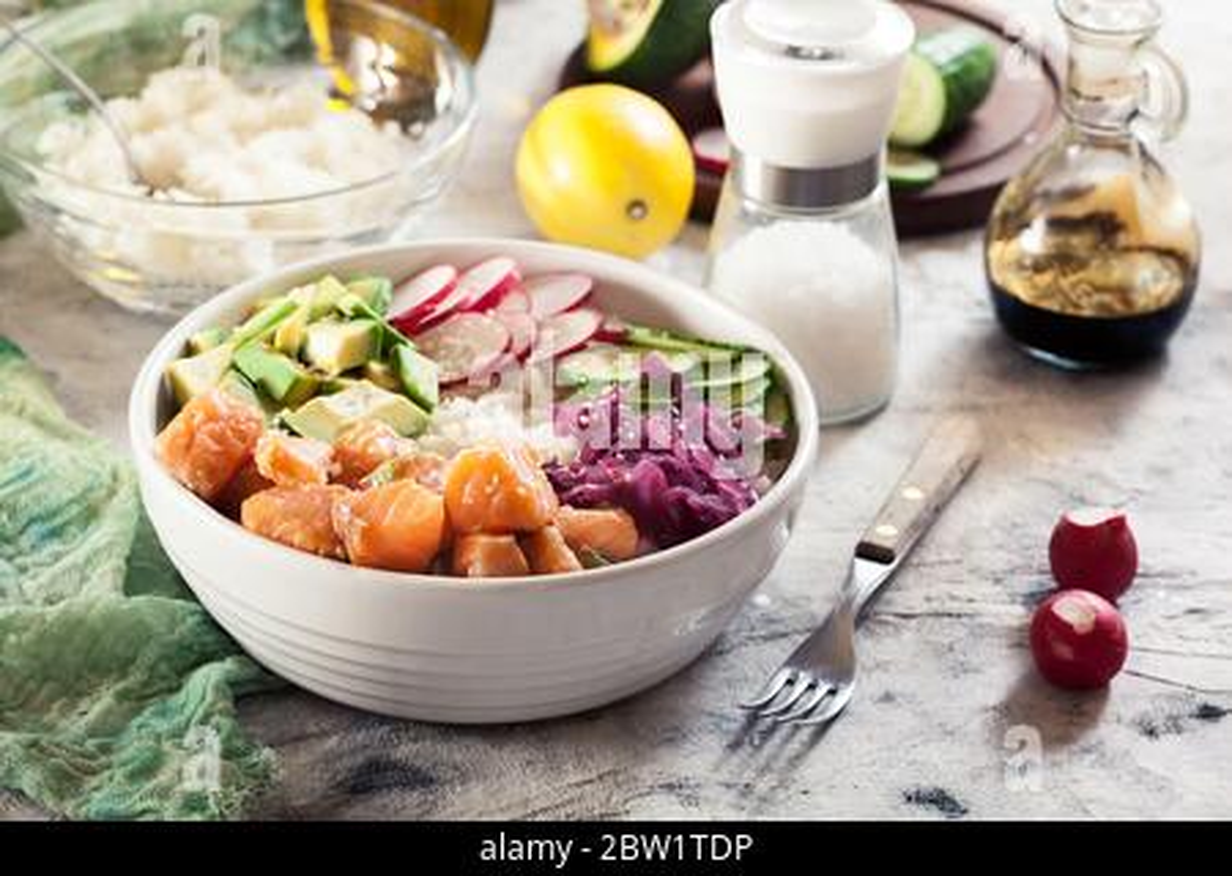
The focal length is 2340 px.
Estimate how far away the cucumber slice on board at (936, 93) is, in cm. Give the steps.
Edge pixels: (956, 24), (927, 145)
Actual size ~ 5.2 cm
Size in the image = sqrt((956 - 927)**2 + (145 - 24)**2) = 124 px
Distance = focal length * actual size / size in the image = 2340 * 5.2 / 124 = 98.1 cm
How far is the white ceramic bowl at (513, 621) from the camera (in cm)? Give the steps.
Edge pixels: (132, 453), (817, 453)
Actual size ~ 19.9 cm
Size in the image = 817 - 132 = 685 px
Distance = focal length * actual size / size in the image = 2340 * 19.9 / 685 = 68.0 cm
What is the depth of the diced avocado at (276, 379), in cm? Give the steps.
Edge pixels: (240, 348), (307, 399)
Actual size ~ 2.7 cm
Size in the image = sqrt((307 - 240)**2 + (399 - 348)**2) = 84 px
Distance = focal length * actual size / size in the image = 2340 * 2.7 / 84 = 75.2 cm
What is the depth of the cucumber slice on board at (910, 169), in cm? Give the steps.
Edge pixels: (885, 169), (941, 169)
Actual size ~ 2.3 cm
Size in the image = 941 - 885 = 56 px
Distance = focal length * actual size / size in the image = 2340 * 2.3 / 56 = 96.1 cm
